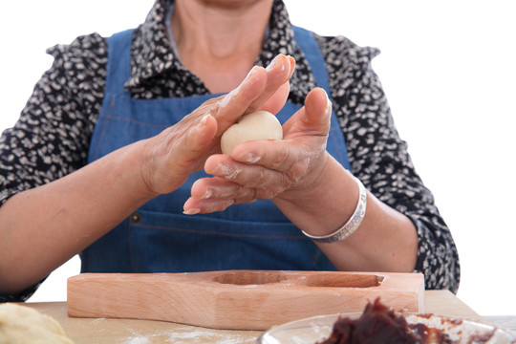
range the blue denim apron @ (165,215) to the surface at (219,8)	26.1 cm.
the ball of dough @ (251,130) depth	72.4 cm.
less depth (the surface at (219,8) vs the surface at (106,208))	The surface at (106,208).
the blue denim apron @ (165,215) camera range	94.9 cm.
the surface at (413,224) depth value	91.9 cm.
